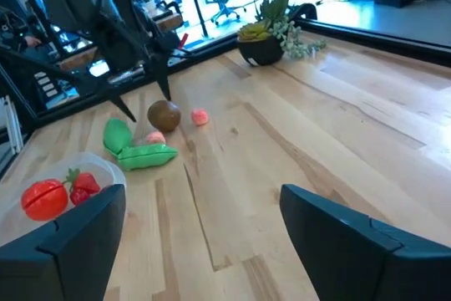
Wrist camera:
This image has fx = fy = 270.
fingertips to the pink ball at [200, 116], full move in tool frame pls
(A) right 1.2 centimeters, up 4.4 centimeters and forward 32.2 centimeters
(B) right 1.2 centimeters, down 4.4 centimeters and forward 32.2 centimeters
B
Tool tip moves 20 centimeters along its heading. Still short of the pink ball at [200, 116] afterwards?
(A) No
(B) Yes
B
